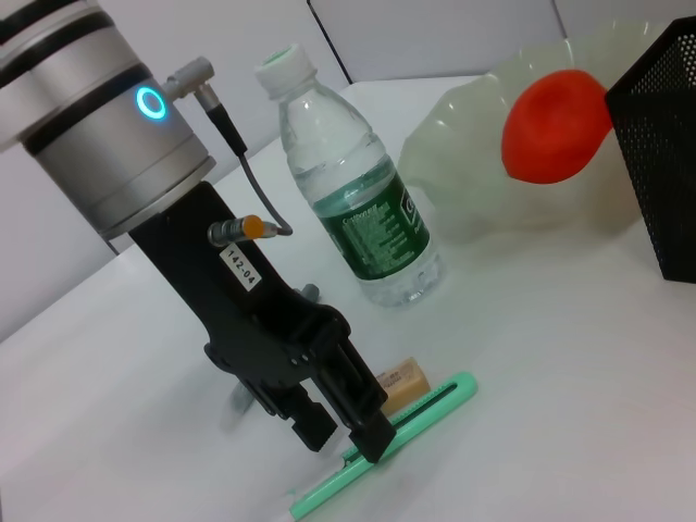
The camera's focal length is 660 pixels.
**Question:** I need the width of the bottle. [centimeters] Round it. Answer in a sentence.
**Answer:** It measures about 6 centimetres.

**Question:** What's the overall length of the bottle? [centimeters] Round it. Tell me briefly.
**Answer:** Roughly 18 centimetres at its longest.

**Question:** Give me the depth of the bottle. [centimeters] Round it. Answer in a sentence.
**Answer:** I'd estimate 39 centimetres.

